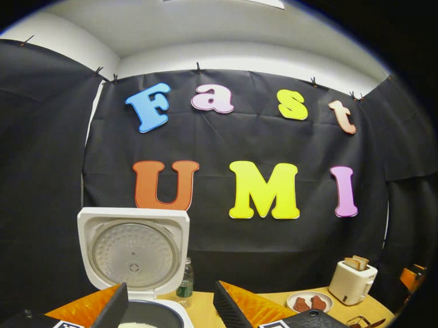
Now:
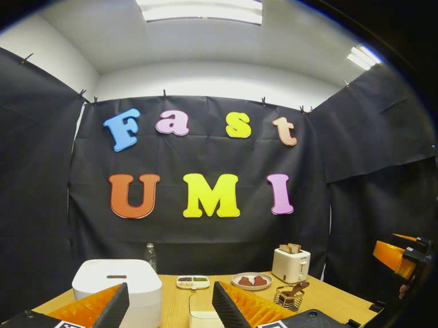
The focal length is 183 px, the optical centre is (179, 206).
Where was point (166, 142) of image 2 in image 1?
[205, 121]
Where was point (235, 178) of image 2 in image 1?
[293, 168]
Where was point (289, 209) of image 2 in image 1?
[354, 211]
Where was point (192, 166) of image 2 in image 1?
[240, 152]
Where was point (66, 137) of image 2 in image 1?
[80, 119]
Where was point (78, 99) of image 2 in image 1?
[93, 77]
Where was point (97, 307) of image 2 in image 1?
on the gripper
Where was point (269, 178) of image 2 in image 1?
[332, 171]
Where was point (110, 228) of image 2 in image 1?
hidden
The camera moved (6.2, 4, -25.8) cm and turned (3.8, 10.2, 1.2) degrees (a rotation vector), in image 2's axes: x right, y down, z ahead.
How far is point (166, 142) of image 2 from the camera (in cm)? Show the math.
In image 1: (205, 121)
Lens distortion: too large to triangulate
Estimated depth ≈ 112.9 cm
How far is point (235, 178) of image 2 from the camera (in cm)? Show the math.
In image 1: (293, 168)
Lens distortion: too large to triangulate
Estimated depth ≈ 110.6 cm
